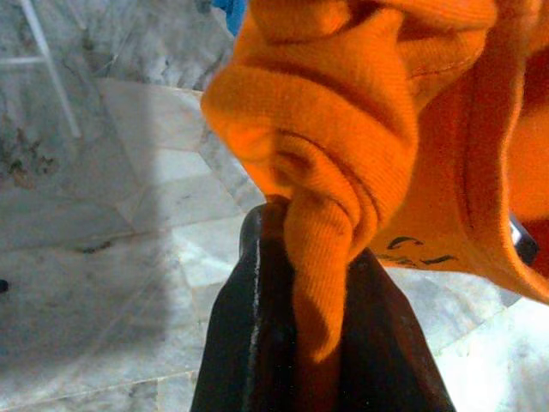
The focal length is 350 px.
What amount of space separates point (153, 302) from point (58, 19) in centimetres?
90.3

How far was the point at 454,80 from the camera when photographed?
67 mm

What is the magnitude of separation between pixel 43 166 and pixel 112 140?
171 mm

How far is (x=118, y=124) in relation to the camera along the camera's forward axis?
899 millimetres

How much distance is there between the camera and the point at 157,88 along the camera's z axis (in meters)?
0.954

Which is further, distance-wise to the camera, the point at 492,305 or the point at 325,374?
the point at 492,305

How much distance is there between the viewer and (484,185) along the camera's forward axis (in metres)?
0.070

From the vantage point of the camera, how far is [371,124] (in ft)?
0.187

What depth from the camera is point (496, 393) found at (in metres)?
0.754

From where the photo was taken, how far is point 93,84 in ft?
3.085

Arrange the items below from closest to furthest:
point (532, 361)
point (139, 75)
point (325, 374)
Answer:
point (325, 374)
point (532, 361)
point (139, 75)

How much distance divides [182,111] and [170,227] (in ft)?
1.083

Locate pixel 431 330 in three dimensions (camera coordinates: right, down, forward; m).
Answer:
(0.352, 0.284, 0.782)

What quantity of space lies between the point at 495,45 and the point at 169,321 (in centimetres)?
76.0

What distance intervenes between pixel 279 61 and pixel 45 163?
0.970 meters

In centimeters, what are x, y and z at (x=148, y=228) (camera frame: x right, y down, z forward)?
(-29.8, 5.3, 80.2)

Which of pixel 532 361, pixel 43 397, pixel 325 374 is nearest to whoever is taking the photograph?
pixel 325 374

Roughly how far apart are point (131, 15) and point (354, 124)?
124.1cm

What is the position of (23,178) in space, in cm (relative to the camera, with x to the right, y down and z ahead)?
(-60.8, -6.7, 82.4)

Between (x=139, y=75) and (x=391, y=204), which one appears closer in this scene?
(x=391, y=204)

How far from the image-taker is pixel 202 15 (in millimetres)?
1083

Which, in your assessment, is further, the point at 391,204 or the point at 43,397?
the point at 43,397

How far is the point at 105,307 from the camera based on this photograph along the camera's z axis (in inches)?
28.46
